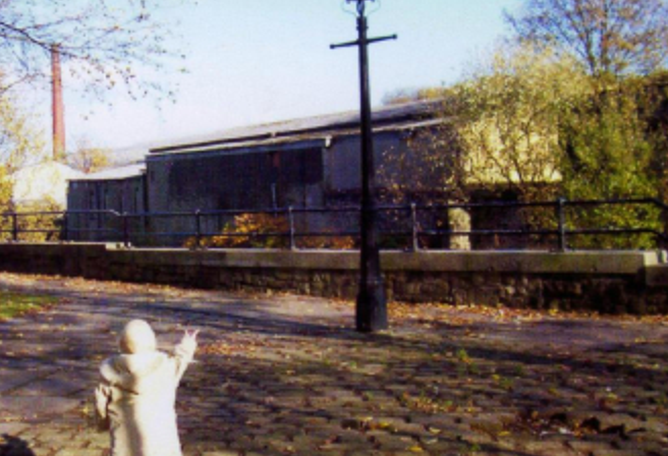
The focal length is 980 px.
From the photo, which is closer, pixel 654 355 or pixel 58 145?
pixel 654 355

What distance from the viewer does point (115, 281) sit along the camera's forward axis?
20.1 meters

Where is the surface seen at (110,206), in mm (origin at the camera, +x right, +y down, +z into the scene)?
(-7267, -703, 31579)

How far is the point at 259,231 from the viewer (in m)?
19.1

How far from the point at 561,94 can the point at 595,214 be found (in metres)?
5.63

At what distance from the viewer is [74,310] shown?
48.6 ft

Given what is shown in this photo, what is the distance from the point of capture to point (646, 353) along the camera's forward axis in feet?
32.3

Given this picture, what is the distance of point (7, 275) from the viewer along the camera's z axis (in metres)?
22.5

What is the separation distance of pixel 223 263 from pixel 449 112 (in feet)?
22.3

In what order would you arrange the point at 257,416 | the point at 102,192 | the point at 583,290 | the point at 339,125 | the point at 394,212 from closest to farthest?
the point at 257,416
the point at 583,290
the point at 394,212
the point at 339,125
the point at 102,192

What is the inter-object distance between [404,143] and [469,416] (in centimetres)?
1525

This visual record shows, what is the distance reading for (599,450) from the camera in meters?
6.08

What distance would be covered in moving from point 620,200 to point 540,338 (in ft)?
9.96

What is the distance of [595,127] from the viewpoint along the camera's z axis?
17784mm

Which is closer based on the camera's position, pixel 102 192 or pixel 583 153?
pixel 583 153

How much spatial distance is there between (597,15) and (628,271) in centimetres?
1421

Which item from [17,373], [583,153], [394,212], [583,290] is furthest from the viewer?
[394,212]

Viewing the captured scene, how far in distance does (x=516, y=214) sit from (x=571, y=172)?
1.61m

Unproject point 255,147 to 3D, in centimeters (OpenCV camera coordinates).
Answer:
(-199, -203, 2483)

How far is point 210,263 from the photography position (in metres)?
17.9

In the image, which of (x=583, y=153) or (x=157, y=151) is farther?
(x=157, y=151)

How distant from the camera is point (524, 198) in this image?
62.1ft

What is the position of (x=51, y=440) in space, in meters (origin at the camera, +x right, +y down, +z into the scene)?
(-1.96, 1.48, 6.64)
